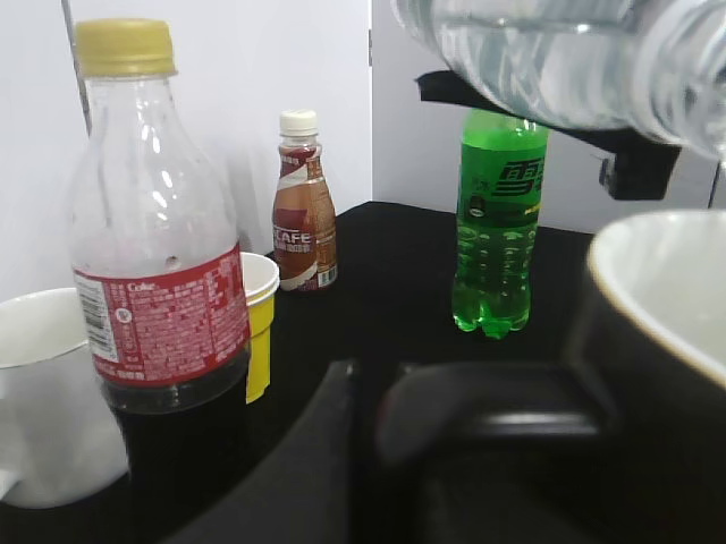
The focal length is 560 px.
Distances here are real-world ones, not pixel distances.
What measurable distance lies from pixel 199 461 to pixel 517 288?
26.1cm

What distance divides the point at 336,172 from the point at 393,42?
0.574ft

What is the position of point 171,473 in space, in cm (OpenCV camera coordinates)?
(-7.9, 9.1, 23.3)

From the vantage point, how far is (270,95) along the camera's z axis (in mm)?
563

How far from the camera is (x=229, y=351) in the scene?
0.733 feet

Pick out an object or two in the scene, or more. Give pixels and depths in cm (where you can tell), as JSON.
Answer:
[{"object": "yellow cup", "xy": [259, 323]}, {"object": "cola bottle", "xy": [160, 285], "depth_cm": 19.6}, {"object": "white mug", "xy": [45, 387], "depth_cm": 27.5}, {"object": "green soda bottle", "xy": [499, 227], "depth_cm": 37.8}, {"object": "small brown-drink bottle", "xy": [304, 221], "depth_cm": 48.3}, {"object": "handle", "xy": [516, 411]}]

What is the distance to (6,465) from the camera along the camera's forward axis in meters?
0.278

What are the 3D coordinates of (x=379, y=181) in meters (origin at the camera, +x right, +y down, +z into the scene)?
(0.022, -0.099, 0.771)

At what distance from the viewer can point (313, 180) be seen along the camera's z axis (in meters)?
0.483

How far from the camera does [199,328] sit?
208mm

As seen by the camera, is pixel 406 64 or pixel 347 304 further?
pixel 406 64

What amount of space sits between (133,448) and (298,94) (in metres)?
0.448

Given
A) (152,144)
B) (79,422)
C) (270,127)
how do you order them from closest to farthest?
(152,144)
(79,422)
(270,127)

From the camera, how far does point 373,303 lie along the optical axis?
0.493 m

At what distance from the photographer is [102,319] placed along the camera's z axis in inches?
7.89

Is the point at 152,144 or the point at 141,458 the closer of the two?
the point at 152,144

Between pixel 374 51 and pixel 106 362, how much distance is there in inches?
23.18

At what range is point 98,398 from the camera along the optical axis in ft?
0.968
